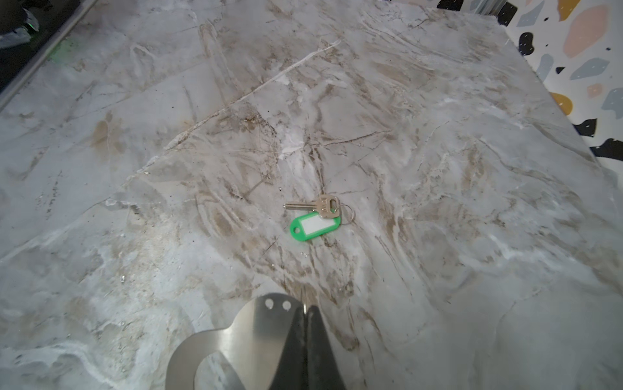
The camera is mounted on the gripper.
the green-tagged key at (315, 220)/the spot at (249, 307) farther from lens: the green-tagged key at (315, 220)
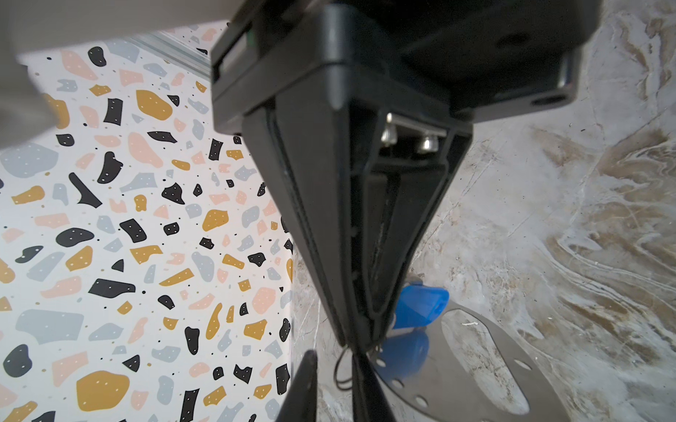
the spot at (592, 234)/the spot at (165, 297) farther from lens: the spot at (165, 297)
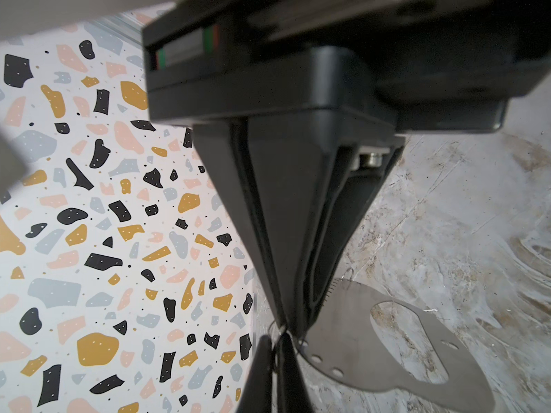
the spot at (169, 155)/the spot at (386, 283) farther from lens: the spot at (169, 155)
